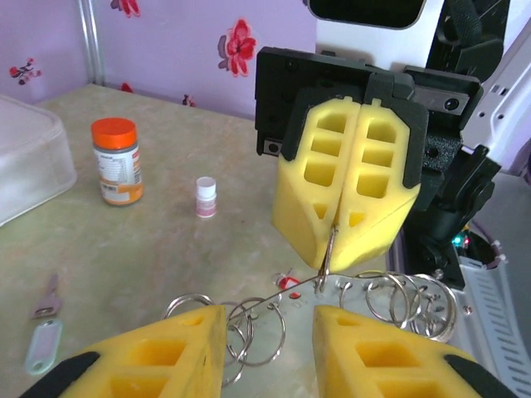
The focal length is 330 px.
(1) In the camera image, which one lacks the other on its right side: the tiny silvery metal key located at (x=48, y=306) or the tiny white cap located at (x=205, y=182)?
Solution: The tiny white cap.
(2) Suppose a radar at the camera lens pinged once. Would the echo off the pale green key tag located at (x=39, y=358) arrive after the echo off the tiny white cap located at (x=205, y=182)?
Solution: No.
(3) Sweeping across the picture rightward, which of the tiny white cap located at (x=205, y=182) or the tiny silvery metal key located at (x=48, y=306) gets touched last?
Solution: The tiny white cap.
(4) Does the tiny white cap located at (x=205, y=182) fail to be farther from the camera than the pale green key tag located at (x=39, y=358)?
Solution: No.
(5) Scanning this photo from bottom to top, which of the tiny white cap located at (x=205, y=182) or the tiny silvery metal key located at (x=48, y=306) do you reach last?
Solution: The tiny white cap.
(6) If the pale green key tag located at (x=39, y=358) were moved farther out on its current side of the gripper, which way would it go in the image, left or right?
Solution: Left.
